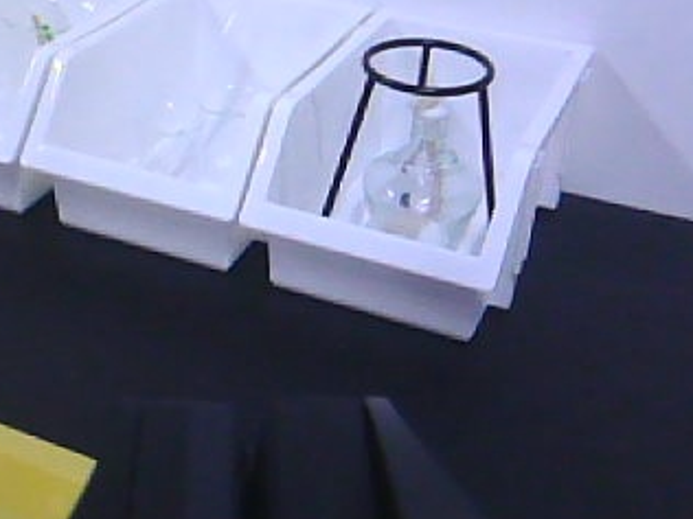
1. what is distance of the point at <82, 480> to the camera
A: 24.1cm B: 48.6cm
B
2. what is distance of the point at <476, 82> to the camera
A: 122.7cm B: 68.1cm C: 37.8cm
B
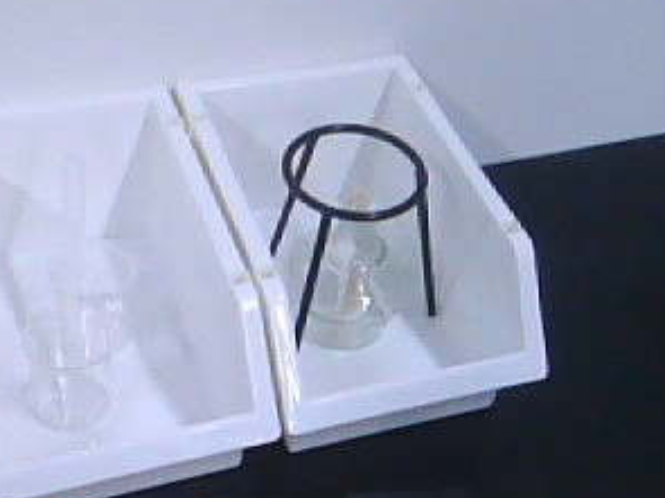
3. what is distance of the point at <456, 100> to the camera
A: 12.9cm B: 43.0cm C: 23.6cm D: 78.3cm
D
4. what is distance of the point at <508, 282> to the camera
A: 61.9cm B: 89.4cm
A
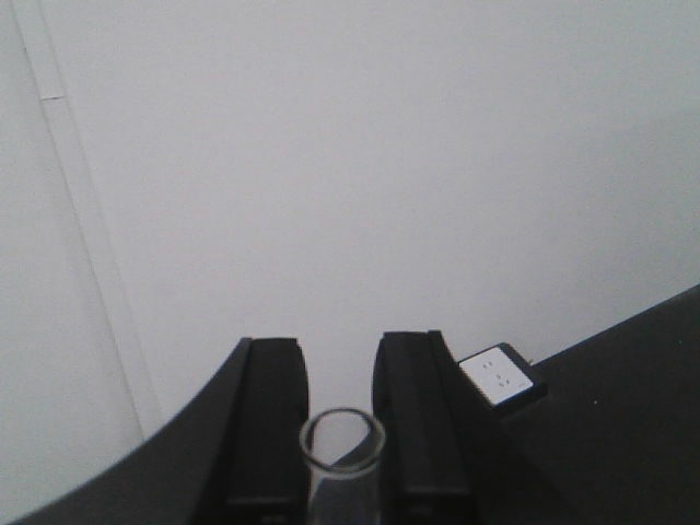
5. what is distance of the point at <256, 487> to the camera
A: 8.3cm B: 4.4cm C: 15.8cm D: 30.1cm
A
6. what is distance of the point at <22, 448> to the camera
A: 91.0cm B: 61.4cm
B
